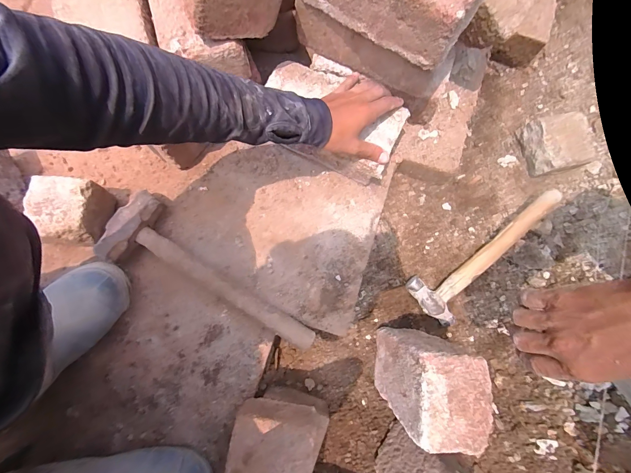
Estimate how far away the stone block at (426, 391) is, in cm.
42.1
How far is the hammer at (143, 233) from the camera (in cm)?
47.0
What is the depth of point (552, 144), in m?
0.566
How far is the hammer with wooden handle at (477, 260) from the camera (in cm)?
55.4
